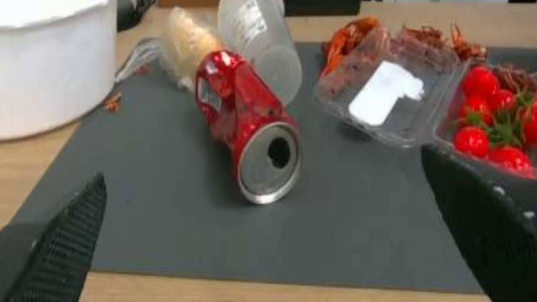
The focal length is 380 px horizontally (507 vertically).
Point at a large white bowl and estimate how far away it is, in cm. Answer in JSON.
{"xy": [9, 51], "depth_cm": 32.7}
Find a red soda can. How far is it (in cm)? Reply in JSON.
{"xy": [246, 118], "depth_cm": 27.9}
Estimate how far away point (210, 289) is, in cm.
23.3
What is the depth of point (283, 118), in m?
0.275
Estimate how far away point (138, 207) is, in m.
0.293
